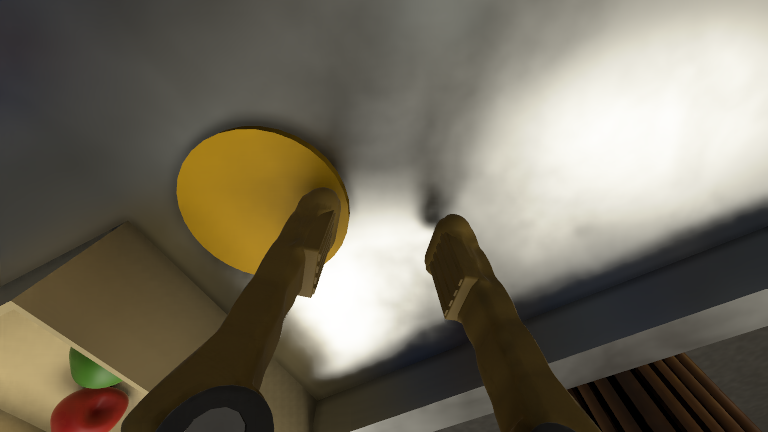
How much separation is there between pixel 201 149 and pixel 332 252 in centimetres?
7.5

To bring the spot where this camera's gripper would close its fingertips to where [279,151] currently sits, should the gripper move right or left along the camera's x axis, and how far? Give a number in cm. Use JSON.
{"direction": "left", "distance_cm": 4.5}

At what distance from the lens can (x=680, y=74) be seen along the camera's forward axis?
12.1 centimetres

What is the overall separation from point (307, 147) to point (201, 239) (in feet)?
0.246

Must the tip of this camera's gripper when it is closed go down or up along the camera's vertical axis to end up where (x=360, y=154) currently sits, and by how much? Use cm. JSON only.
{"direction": "up", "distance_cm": 3.5}

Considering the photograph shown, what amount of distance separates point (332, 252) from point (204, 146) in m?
0.075

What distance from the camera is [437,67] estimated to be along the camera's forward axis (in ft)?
0.388

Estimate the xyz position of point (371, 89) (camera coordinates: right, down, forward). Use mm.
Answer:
(-5, -52, 122)

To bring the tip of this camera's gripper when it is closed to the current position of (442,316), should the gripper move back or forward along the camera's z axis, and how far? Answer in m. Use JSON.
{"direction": "forward", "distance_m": 0.052}

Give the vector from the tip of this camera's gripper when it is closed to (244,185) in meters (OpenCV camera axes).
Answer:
(-0.064, -0.021, 0.000)

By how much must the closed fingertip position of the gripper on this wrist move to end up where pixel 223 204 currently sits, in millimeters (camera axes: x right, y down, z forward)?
(-76, -12, 5)

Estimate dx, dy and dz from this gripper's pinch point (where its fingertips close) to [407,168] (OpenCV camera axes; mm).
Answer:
(11, -29, 3)

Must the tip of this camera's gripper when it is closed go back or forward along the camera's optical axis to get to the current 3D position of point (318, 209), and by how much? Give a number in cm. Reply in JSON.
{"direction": "back", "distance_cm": 2.1}

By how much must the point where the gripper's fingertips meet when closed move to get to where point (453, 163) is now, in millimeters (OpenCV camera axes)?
(32, -31, 2)

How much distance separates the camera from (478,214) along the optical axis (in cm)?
15.1

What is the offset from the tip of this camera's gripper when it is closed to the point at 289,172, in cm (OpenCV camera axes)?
(-4.3, -2.6, -0.3)

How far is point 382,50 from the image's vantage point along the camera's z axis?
115 millimetres

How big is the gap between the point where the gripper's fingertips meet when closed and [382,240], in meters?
0.024

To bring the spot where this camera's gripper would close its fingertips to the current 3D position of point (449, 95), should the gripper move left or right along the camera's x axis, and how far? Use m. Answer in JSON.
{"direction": "right", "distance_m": 0.027}

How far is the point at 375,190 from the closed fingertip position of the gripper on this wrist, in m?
0.021
